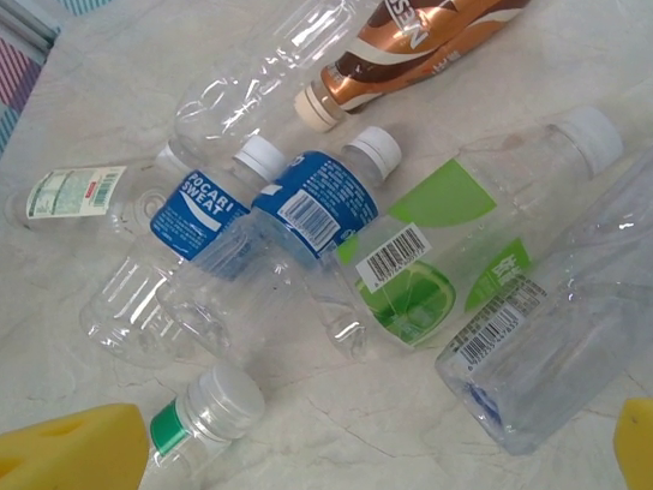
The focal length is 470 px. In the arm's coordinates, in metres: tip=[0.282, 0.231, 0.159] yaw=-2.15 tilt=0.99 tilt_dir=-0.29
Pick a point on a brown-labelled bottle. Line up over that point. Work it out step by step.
Brown-labelled bottle: pixel (455, 0)
Spot straight below the gripper: (512, 460)
Offset right in the picture ≈ 0.012 m (measured in the arm's xy plane; from this camera angle, the point appears left of the landing spot)
Offset up in the picture ≈ 0.236 m
Picture right, in the arm's axes = (cos(yaw), sin(yaw)) = (cos(-2.15), sin(-2.15)) = (-0.547, -0.837)
Picture up, in the arm's axes = (-sin(yaw), cos(yaw)) = (0.837, -0.547)
Move = offset right * picture right + offset up * picture up = 0.012 * (-0.547, -0.837) + 0.236 * (0.837, -0.547) = (0.191, -0.139) m
New position = tip + move = (0.282, 0.231) + (0.191, -0.139) = (0.473, 0.092) m
Distance to move = sqrt(0.191^2 + (-0.139)^2) = 0.236 m
Lined up already (within 0.02 m)? 0.236 >= 0.02, so no
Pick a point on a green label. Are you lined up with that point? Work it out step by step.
Green label: pixel (167, 431)
Spot straight below the gripper: (512, 460)
Offset right in the picture ≈ -0.164 m
Offset up in the picture ≈ 0.015 m
Picture right, in the arm's axes = (cos(yaw), sin(yaw)) = (cos(-2.15), sin(-2.15)) = (-0.547, -0.837)
Picture up, in the arm's axes = (-sin(yaw), cos(yaw)) = (0.837, -0.547)
Move = offset right * picture right + offset up * picture up = -0.164 * (-0.547, -0.837) + 0.015 * (0.837, -0.547) = (0.102, 0.129) m
New position = tip + move = (0.282, 0.231) + (0.102, 0.129) = (0.384, 0.360) m
Distance to move = sqrt(0.102^2 + 0.129^2) = 0.164 m
Lined up (within 0.02 m)? 0.164 >= 0.02, so no
